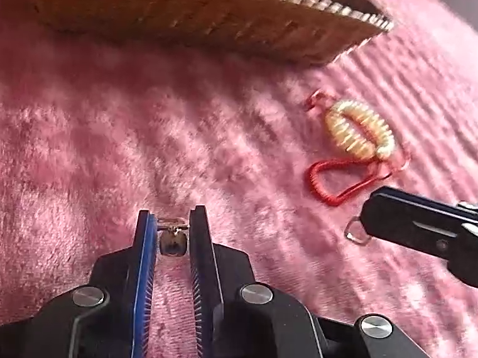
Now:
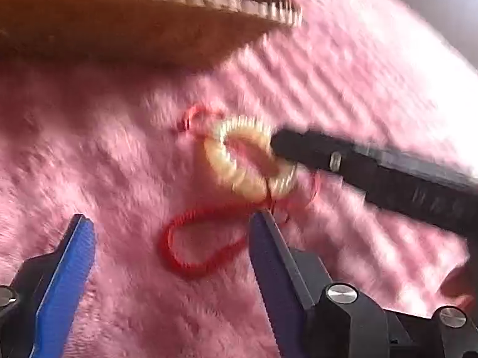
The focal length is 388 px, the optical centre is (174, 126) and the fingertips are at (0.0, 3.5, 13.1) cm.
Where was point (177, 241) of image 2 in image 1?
[317, 180]
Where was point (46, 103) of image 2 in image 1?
[210, 79]
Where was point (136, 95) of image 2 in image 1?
[273, 80]
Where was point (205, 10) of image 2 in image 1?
[326, 14]
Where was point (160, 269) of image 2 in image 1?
[309, 195]
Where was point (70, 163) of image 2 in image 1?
[236, 122]
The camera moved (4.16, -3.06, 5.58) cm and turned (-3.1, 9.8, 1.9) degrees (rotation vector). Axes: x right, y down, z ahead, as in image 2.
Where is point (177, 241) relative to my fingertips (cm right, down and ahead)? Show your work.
Match in image 1: (317, 180)
Lens distortion: small
With the camera's turn undone = (317, 180) rotated by (3.1, -9.8, -1.9) degrees = (246, 153)
Disparity in y = 153 - 241 = -88 px
Pixels from centre = 153 - 126 = 27 px
Depth = (focal length × move down - pixels from centre × move ahead) / disparity = (388 × (-3.06) - 27 × 5.58) / (-88) = (-1187.28 - 150.66) / (-88) = -1337.94 / (-88) = 15.2 cm
Right of the camera ≈ 0.1 cm
Down from the camera ≈ 4.7 cm
From the fingertips = (right, down, depth) - fingertips = (0.1, 4.7, 15.2) - (0.0, 3.5, 13.1) = (0.1, 1.2, 2.1) cm
If I closed now, would that point be between the fingertips? no
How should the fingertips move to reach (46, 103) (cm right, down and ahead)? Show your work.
Match in image 1: (210, 79)
Lens distortion: small
With the camera's turn undone = (210, 79) rotated by (3.1, -9.8, -1.9) degrees = (142, 57)
Disparity in x = 142 - 46 = 96 px
Pixels from centre = 142 - 174 = -32 px
Depth = (focal length × move right - pixels from centre × move ahead) / disparity = (388 × 4.16 - (-32) × 5.58) / 96 = (1614.08 - (-178.56)) / 96 = 1792.64 / 96 = 18.7 cm
Right of the camera ≈ -6.4 cm
Down from the camera ≈ -1.1 cm
From the fingertips = (right, down, depth) - fingertips = (-6.4, -1.1, 18.7) - (0.0, 3.5, 13.1) = (-6.4, -4.6, 5.6) cm
If I closed now, would that point be between the fingertips? no
